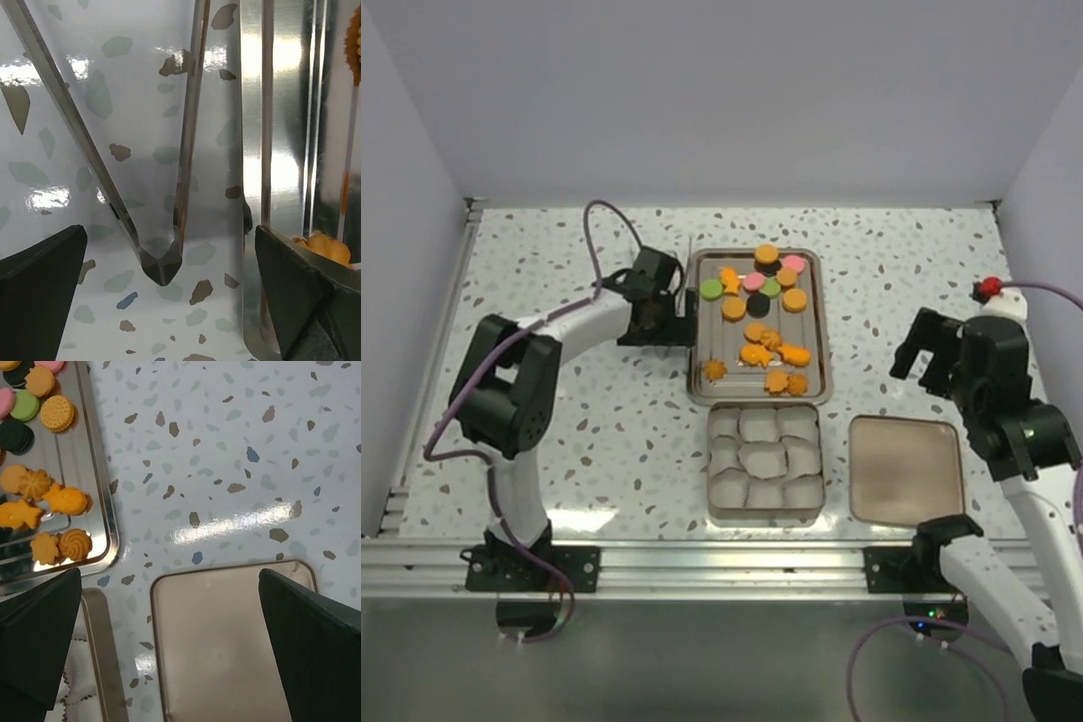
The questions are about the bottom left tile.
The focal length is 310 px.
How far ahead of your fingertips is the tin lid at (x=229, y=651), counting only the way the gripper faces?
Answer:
The tin lid at (x=229, y=651) is 1.6 inches ahead.
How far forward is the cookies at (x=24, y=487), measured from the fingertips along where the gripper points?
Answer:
9.0 inches from the fingertips.
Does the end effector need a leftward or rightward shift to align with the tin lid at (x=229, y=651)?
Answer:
I'd say right.
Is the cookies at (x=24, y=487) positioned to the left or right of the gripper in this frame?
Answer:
Left.
